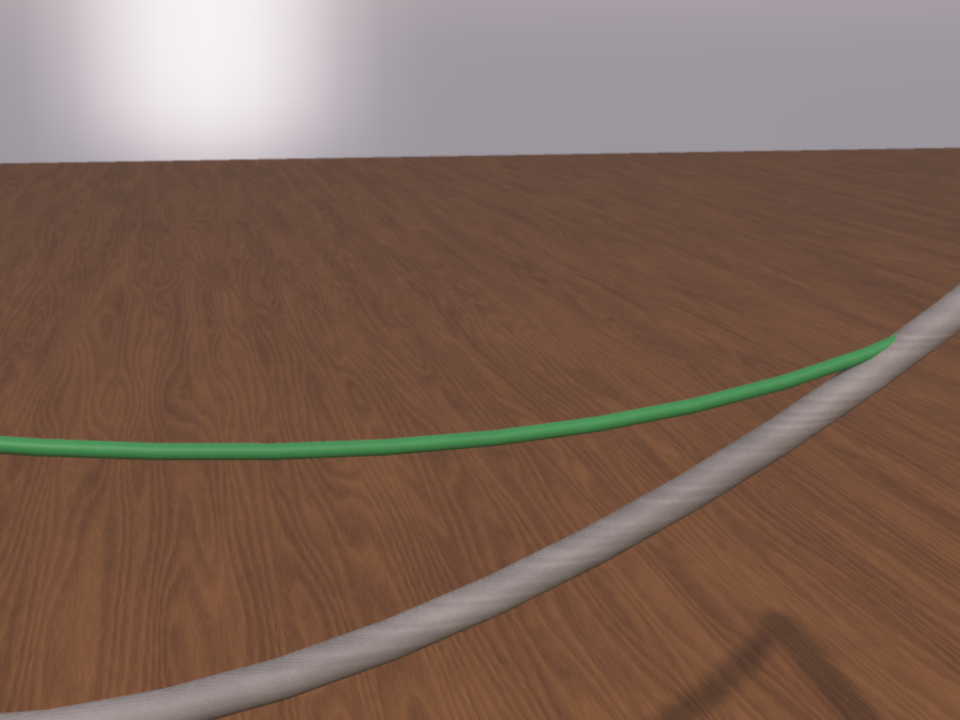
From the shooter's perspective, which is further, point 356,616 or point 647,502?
point 356,616

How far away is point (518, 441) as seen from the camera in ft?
1.271

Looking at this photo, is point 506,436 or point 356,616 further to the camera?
point 356,616

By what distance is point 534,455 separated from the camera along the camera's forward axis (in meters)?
1.329

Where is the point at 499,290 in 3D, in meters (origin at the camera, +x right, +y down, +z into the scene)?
(0.024, -0.086, 2.162)

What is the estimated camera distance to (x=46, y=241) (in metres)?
2.672

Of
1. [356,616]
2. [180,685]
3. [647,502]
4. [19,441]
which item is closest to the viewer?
[19,441]

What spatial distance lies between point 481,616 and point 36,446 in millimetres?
105

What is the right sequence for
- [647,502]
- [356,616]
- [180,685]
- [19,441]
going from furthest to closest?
1. [356,616]
2. [647,502]
3. [180,685]
4. [19,441]

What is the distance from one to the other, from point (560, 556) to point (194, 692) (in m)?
0.086

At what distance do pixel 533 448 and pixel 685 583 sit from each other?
0.343 m

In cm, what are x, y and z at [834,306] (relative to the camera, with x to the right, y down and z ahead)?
(41.1, -6.2, 203.0)

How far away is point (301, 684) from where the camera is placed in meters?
0.374

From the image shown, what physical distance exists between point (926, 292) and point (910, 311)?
151 mm

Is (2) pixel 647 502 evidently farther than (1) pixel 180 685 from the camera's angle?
Yes

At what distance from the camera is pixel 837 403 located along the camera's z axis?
41.5 centimetres

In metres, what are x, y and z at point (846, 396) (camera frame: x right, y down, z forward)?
(0.087, 0.009, 0.416)

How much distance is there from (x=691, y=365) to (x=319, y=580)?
726mm

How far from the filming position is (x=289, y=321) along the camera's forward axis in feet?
6.363

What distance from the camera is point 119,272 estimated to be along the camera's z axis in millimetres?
2331

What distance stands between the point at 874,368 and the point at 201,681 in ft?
0.569

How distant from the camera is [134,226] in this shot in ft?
9.416

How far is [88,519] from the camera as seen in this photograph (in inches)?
45.61
